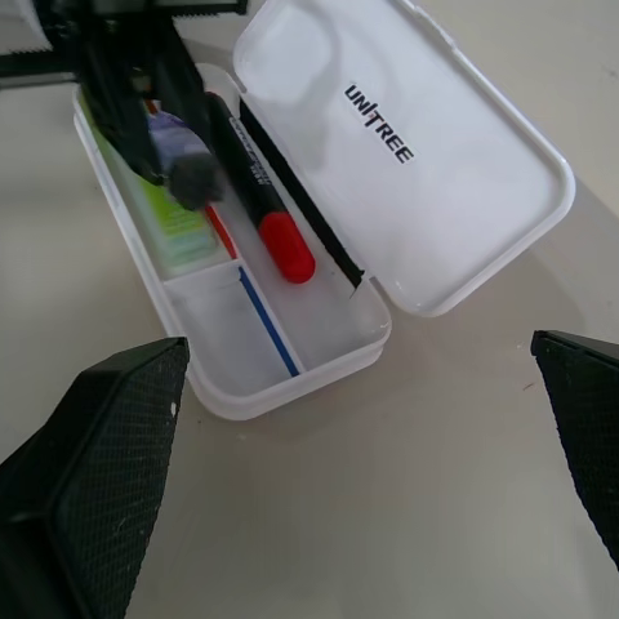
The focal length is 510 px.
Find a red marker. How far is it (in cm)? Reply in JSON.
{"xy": [261, 200], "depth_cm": 24.2}
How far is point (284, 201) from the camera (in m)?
0.269
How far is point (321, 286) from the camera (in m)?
0.244
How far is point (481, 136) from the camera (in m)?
0.213
